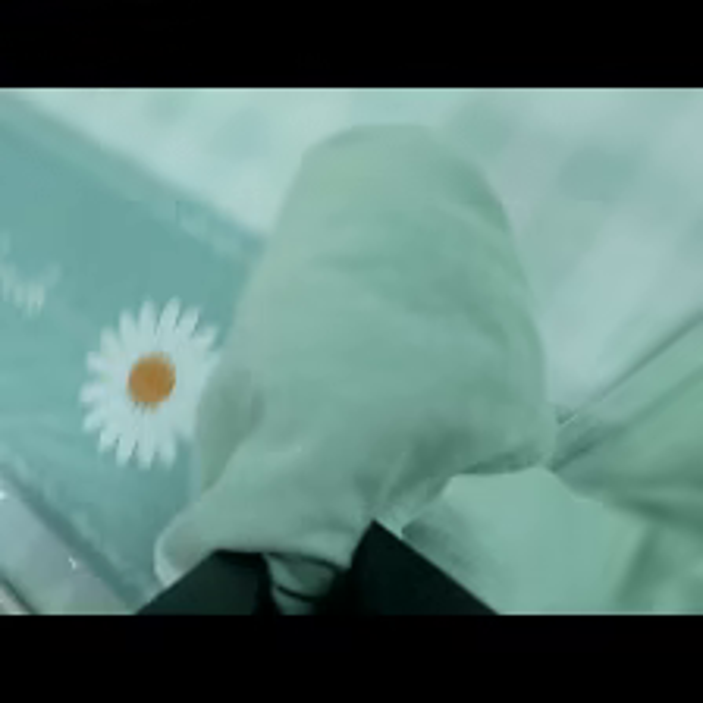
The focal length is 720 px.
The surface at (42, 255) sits 589 millimetres from the camera.
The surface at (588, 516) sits 373 millimetres from the camera.
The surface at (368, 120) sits 491 millimetres from the camera.
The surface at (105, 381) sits 528 millimetres from the camera.
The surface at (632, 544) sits 370 millimetres from the camera.
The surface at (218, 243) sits 519 millimetres from the camera.
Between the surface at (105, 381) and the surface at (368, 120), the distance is 263 millimetres.
